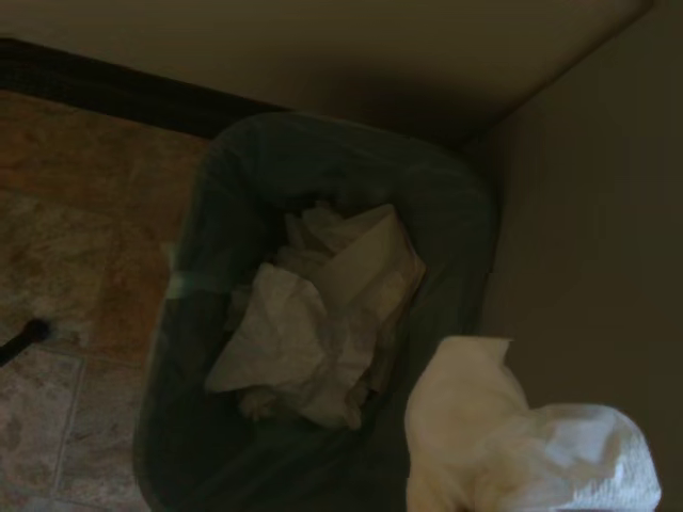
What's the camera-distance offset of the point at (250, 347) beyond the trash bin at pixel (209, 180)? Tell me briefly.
10.2 cm farther.
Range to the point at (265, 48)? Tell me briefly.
Maybe 64.6 cm.
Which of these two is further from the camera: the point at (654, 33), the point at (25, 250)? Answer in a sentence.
The point at (25, 250) is the more distant one.
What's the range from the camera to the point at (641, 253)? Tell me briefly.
About 35.7 cm.
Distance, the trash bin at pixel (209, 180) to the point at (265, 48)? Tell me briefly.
About 17.3 cm.
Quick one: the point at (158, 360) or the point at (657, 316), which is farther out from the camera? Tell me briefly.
Looks like the point at (158, 360).
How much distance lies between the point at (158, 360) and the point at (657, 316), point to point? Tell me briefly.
~38.9 cm
